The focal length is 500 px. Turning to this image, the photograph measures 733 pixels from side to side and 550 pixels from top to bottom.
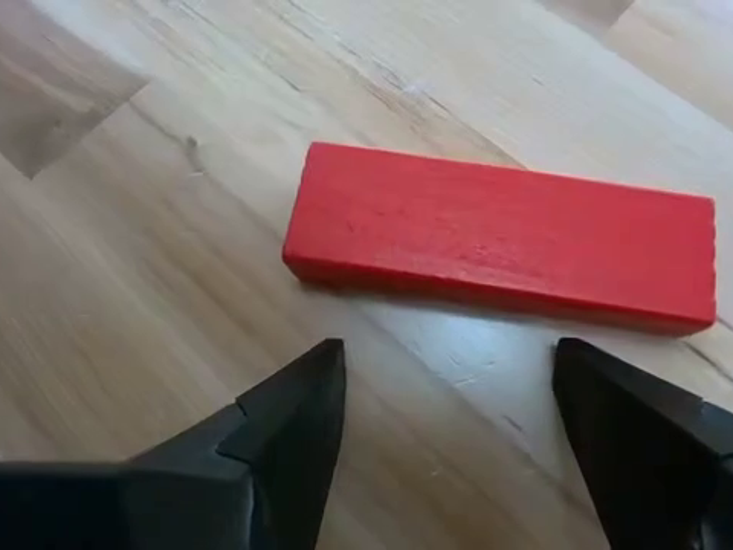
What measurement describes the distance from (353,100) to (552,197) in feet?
0.181

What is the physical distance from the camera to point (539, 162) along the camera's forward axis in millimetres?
113

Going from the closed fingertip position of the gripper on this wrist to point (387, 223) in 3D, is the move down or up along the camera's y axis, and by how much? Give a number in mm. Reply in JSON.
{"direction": "up", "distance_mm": 29}

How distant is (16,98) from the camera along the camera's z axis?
0.132 m

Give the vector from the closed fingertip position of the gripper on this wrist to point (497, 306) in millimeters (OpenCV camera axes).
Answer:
(9, -12, -4)

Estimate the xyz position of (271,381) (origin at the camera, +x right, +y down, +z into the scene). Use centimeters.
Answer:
(-1.6, 1.8, 8.5)

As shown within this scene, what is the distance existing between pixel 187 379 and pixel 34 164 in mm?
67

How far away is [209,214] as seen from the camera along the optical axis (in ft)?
0.387

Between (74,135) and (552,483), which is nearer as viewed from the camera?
(552,483)

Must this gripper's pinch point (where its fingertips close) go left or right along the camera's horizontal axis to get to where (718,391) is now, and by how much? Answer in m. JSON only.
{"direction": "right", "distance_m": 0.053}

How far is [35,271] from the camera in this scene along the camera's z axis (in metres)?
0.118

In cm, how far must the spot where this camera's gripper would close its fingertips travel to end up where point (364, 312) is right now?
2.2

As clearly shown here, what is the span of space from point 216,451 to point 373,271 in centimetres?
4.6

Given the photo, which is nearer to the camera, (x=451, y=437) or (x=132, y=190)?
(x=451, y=437)

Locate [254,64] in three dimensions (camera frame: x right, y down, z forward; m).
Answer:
(-0.028, -0.053, 0.128)

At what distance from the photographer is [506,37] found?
0.123 metres

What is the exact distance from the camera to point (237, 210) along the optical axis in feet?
0.386

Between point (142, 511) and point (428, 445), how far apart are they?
0.068 meters

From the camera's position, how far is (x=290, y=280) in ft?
0.366

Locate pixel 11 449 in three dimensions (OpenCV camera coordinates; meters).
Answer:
(-0.073, 0.036, 0.108)

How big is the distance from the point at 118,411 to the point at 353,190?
6.7 cm

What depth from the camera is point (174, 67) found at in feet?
0.427

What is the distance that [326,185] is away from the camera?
0.102m

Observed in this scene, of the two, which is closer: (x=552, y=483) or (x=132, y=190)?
(x=552, y=483)

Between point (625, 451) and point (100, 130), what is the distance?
5.28 inches
